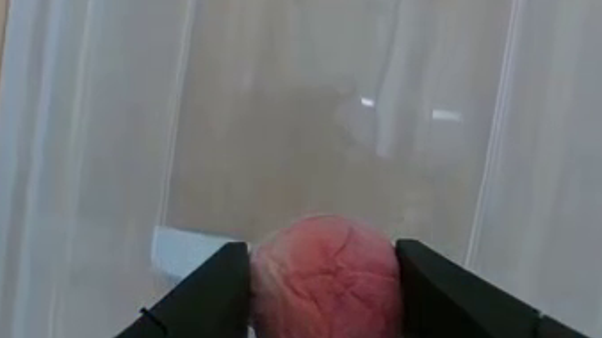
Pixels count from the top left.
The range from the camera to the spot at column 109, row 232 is 147mm.
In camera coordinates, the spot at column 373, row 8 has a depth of 148mm.
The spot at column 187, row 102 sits 146mm from the camera.
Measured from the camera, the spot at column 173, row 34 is 145mm away.
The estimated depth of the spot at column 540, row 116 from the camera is 152mm.
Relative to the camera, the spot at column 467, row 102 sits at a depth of 151mm.
